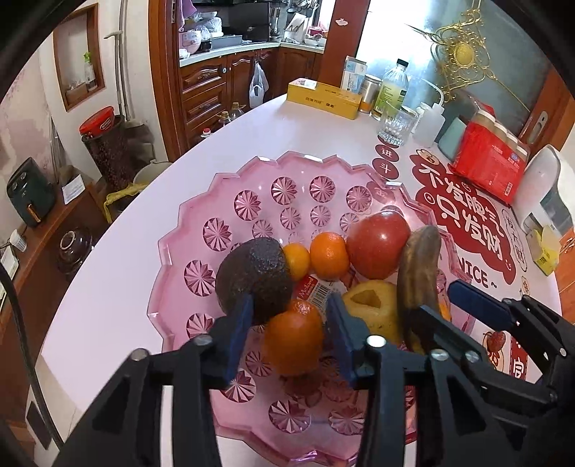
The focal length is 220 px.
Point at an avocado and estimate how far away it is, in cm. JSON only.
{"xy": [256, 268], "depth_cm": 14.7}
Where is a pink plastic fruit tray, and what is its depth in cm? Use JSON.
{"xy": [296, 197], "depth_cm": 23.1}
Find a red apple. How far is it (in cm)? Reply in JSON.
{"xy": [376, 240], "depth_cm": 17.0}
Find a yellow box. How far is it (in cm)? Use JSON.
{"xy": [304, 91], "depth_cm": 45.2}
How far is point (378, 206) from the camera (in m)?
0.231
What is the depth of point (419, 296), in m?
0.120
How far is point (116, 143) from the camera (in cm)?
77.1
